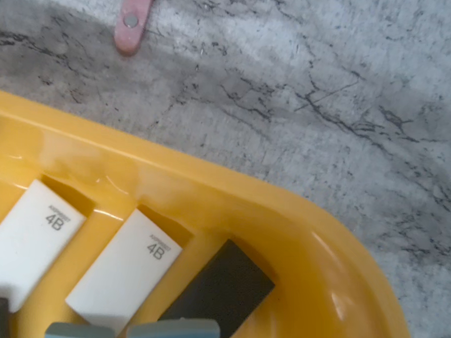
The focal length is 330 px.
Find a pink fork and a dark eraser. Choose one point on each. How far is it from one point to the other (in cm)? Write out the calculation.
Pink fork: pixel (137, 1), depth: about 14.9 cm
Dark eraser: pixel (220, 285), depth: about 13.0 cm
Difference in the image plane: about 11.9 cm
Depth difference = 14.9 - 13.0 = 1.9 cm
Total distance = sqrt(difference in the image plane^2 + depth difference^2) = sqrt(11.9^2 + 1.9^2) = 12.1 cm
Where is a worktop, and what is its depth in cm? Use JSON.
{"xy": [382, 78], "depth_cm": 16.1}
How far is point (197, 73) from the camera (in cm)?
15.5
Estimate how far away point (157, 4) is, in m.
0.16
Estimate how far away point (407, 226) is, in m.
0.16
